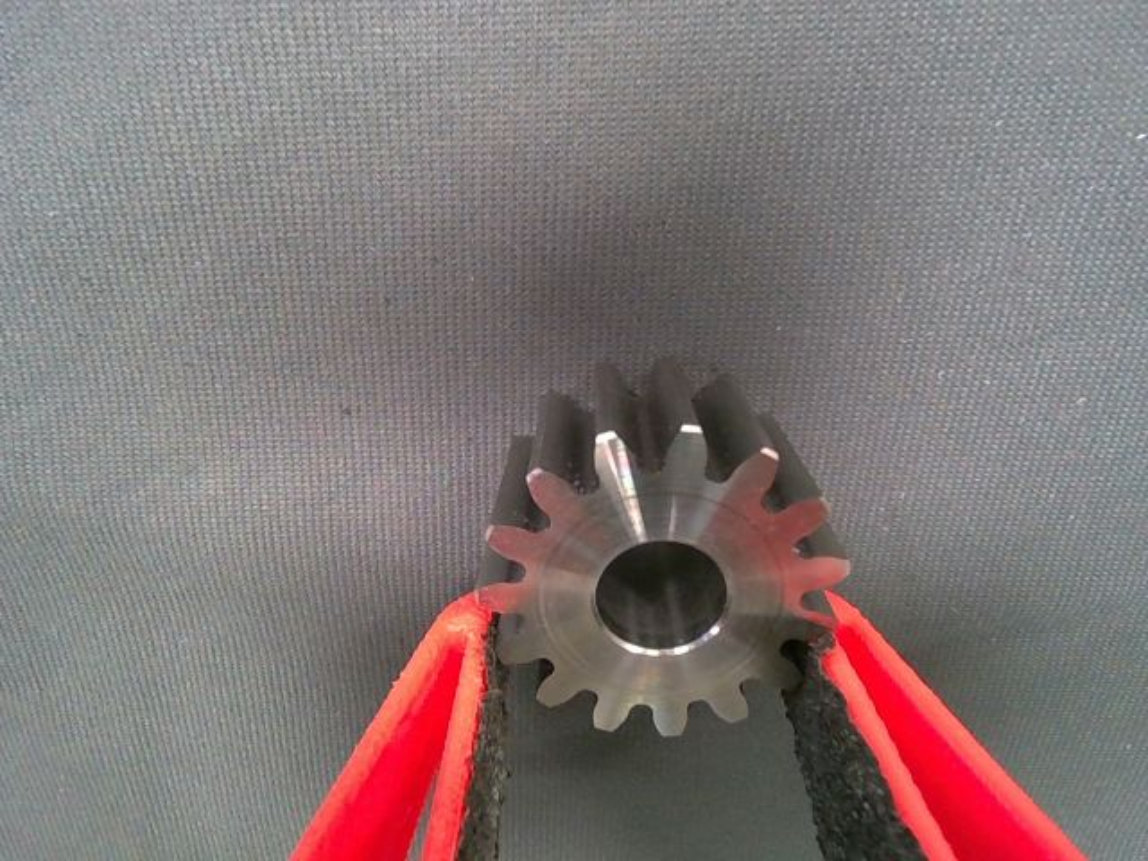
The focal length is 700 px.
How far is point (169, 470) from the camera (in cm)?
10.0
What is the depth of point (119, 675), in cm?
11.6
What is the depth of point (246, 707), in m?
0.12
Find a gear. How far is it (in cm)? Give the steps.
Location: (671, 565)
Opposite edges: (616, 727), (719, 376)
Apparent span = √((719 - 616)² + (727 - 376)²) = 366 px
Actual span ≈ 4.5 cm
Depth = focal length × actual span / apparent span = 700 × 4.5 / 366 = 8.6 cm
